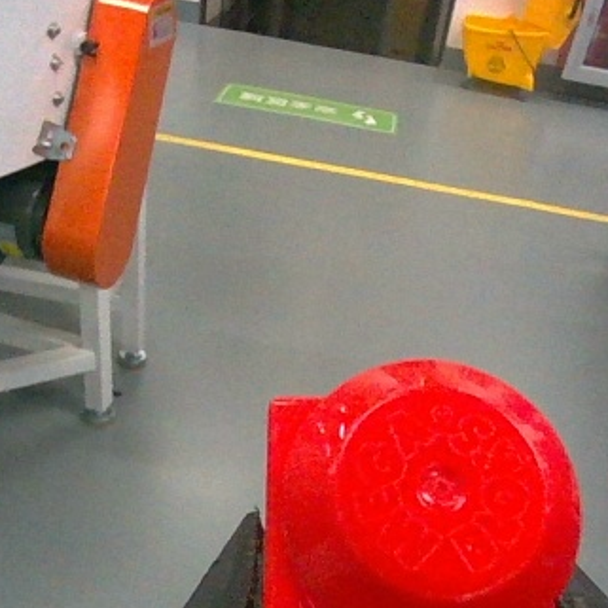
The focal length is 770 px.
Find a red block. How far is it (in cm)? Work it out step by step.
Position in the image: (423, 516)
Edges: (268, 522), (578, 522)
Size in the image = 578 − 268 = 310 px
True size ≈ 3.0 cm
Depth = focal length × true size ÷ size in the image = 770 × 3.0 ÷ 310 = 7.5 cm
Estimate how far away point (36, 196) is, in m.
1.100
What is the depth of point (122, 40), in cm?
104.5
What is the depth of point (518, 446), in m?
0.075
